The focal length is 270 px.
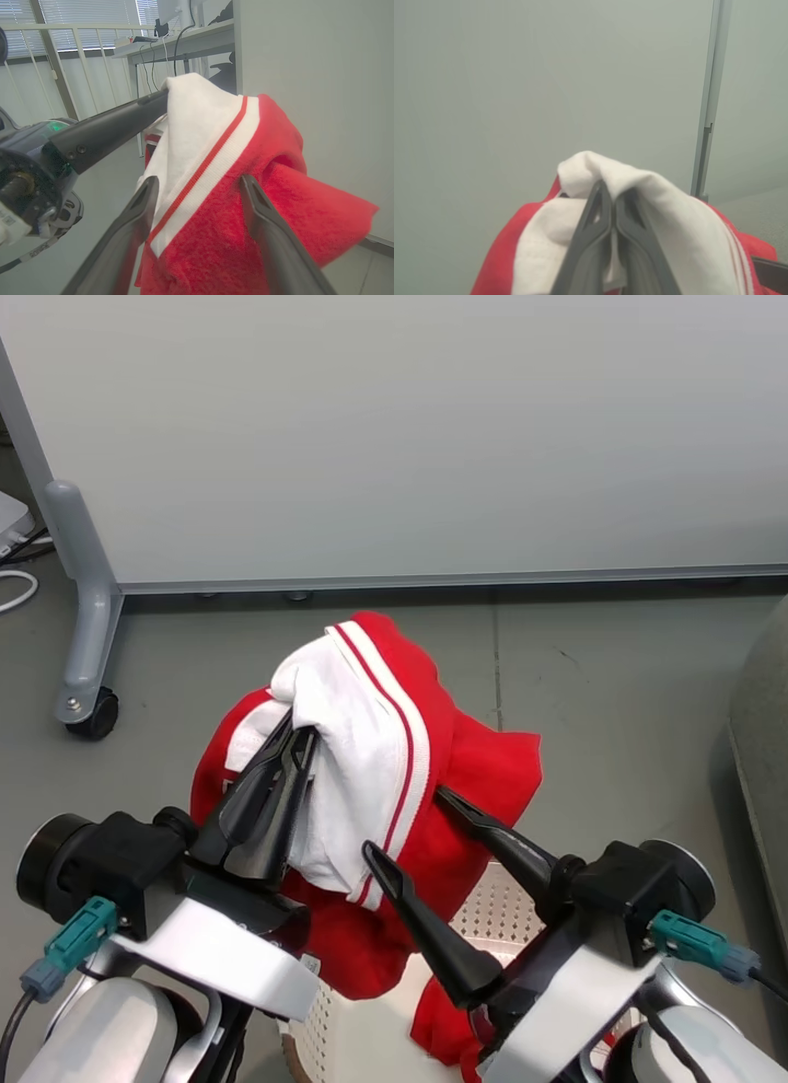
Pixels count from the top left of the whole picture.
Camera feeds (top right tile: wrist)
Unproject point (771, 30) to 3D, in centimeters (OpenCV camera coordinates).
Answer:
(60.9, -40.0, 87.1)

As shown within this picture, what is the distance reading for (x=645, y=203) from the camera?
0.088 m

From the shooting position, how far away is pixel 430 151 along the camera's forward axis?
609 mm

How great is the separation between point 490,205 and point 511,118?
0.739 feet

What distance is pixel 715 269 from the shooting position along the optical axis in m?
0.079

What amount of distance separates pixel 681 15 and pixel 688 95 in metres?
0.225

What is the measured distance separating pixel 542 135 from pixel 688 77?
1.565 ft

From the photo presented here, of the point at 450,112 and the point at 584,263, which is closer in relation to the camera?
the point at 584,263

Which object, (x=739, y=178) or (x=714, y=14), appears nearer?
(x=714, y=14)

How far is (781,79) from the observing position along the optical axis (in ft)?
3.120

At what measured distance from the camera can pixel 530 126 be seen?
0.676 meters

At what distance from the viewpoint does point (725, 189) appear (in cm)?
100.4

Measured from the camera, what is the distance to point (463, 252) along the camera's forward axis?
68.4 cm

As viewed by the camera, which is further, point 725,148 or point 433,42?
point 725,148

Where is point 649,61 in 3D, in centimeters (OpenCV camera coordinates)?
(16.3, -23.6, 75.6)

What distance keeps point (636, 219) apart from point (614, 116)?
68.7cm

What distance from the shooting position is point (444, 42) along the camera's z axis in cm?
57.4
